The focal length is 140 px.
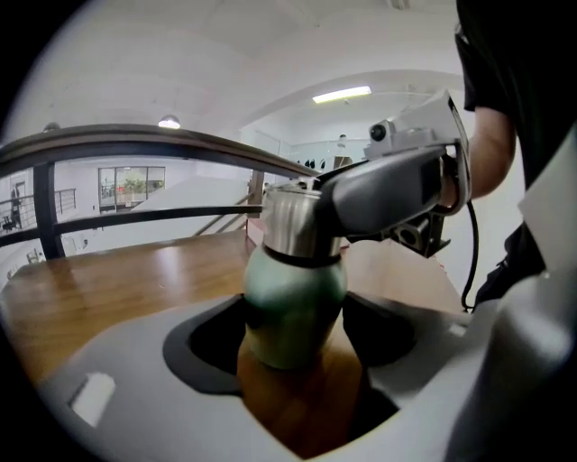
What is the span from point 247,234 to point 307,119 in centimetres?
426.2

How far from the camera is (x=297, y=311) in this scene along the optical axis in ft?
0.264

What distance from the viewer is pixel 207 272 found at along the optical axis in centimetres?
19.1

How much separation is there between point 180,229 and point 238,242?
66.25 inches

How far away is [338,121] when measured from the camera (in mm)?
2745

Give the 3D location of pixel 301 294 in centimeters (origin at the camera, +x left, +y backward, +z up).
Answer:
(-0.6, -7.8, -3.9)

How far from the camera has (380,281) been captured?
0.731ft

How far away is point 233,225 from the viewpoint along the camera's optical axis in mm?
2004

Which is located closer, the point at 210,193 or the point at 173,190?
the point at 173,190

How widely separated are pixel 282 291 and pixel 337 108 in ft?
13.683

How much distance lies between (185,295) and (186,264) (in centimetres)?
8.0

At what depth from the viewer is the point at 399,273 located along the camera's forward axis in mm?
254

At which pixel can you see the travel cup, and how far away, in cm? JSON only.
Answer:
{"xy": [293, 288], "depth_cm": 7.8}

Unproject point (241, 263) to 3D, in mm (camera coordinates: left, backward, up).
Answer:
(94, -237, -60)

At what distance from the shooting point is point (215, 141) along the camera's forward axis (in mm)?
336

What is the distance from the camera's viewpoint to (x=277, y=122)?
3.229m

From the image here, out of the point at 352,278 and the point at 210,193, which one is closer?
the point at 352,278

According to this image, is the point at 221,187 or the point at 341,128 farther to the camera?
the point at 341,128
